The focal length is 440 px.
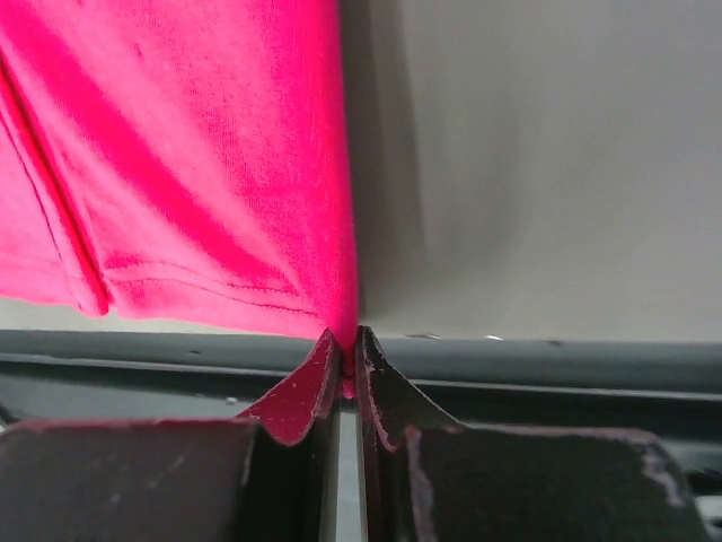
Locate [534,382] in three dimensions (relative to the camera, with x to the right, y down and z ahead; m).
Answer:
(0.059, 0.036, 0.149)

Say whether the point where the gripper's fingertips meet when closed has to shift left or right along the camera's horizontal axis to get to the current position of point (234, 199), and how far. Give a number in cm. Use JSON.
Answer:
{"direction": "left", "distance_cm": 3.5}

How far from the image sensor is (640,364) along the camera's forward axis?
0.428 feet

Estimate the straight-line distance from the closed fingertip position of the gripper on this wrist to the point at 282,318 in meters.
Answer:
0.026

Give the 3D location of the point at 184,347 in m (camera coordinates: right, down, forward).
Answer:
(-0.086, 0.035, 0.214)

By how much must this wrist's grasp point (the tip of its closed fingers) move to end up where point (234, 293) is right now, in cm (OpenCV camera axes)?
(-4.1, -1.4, 0.7)

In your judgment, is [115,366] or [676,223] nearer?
[676,223]

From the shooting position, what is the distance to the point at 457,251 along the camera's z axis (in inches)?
4.97

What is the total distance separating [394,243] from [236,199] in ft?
0.165

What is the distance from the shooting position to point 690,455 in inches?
5.34

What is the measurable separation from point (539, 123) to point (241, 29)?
7.4 centimetres

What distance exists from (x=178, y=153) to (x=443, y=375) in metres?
0.117

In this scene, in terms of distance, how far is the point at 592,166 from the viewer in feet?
0.333

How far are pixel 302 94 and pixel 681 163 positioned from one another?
8.8 cm

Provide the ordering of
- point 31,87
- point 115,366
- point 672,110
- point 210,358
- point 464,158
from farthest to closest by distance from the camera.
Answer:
point 115,366 > point 210,358 > point 31,87 > point 464,158 > point 672,110

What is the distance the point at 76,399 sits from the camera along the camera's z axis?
275 mm

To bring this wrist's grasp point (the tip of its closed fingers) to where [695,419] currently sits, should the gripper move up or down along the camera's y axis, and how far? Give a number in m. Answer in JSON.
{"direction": "down", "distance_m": 0.024}

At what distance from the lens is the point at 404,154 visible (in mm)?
115

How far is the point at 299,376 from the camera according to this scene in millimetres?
99

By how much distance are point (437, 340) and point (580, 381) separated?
0.047 m

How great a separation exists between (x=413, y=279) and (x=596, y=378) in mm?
66

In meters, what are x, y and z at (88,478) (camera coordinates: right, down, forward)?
(-0.019, 0.014, 0.031)

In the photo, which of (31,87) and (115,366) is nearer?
(31,87)

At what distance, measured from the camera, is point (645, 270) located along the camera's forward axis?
111mm

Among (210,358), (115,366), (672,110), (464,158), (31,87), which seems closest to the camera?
(672,110)

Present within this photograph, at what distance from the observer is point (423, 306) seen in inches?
5.60

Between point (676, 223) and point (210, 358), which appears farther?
point (210, 358)
